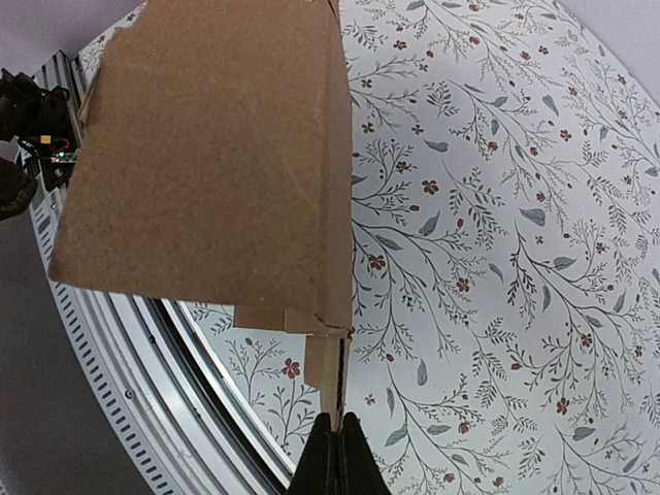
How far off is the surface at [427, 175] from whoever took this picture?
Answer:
35.3 centimeters
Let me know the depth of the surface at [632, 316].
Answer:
30.3 centimeters
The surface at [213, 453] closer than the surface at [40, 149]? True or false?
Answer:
True
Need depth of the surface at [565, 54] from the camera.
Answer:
37.8 centimeters
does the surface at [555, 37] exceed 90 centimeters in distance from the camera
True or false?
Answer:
False
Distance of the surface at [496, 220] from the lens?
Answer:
33.8 centimeters
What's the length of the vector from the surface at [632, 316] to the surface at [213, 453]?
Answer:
49.4 centimeters
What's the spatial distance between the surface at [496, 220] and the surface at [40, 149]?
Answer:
59.4 centimeters
